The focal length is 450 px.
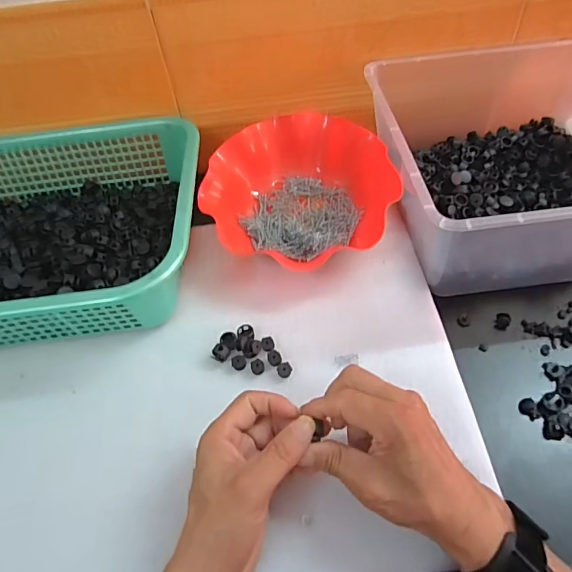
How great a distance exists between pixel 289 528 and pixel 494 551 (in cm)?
14.4

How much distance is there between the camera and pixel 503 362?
0.451 meters

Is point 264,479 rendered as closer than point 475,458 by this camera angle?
Yes

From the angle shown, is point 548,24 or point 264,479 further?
point 548,24

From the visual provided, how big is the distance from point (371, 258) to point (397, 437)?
0.243 meters

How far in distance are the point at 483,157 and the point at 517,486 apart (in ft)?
1.303

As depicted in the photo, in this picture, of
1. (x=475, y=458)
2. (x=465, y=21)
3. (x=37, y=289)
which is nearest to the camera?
(x=475, y=458)

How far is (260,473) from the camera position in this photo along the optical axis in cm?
32.4

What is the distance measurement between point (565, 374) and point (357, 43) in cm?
44.3

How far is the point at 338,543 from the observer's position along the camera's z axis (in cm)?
36.6

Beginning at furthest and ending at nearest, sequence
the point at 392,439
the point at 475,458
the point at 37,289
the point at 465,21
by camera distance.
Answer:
the point at 465,21
the point at 37,289
the point at 475,458
the point at 392,439

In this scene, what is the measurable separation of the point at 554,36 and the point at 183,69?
1.642 feet

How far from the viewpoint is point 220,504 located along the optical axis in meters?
0.322

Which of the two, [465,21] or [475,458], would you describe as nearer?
[475,458]

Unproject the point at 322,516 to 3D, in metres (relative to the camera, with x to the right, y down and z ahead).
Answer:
(0.028, 0.171, 0.375)

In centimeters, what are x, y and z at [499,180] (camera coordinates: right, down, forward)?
(28.3, -14.4, 57.6)

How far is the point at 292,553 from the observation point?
36.7cm

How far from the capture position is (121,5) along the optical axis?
46.7cm

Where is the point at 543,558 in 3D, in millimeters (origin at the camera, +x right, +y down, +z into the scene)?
(167, 172, 321)

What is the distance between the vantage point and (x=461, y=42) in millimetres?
536

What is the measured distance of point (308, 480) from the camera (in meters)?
0.387

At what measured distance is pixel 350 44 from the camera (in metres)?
0.542

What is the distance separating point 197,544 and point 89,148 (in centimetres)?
50.2
